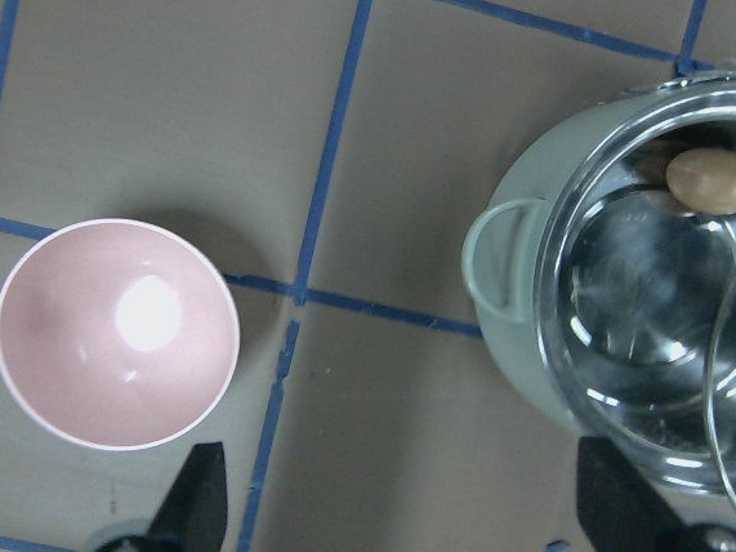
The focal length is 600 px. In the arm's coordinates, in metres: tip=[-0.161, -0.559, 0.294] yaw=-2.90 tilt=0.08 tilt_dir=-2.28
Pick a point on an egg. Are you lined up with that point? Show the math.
Egg: pixel (713, 181)
Spot straight below the gripper: (344, 296)
Error right in the picture ≈ 0.242 m
Error up in the picture ≈ 0.082 m
Picture right, in the arm's axes = (cos(yaw), sin(yaw)) = (cos(-2.90), sin(-2.90)) = (-0.971, -0.239)
Picture up, in the arm's axes = (-sin(yaw), cos(yaw)) = (0.239, -0.971)
Move = error right × picture right + error up × picture up = 0.242 × (-0.971, -0.239) + 0.082 × (0.239, -0.971) = (-0.215, -0.137) m
Target = tip + move = (-0.161, -0.559) + (-0.215, -0.137) = (-0.376, -0.696) m
Distance to move = √((-0.215)² + (-0.137)²) = 0.255 m
Lined up (within 0.02 m)? 0.255 ≥ 0.02, so no
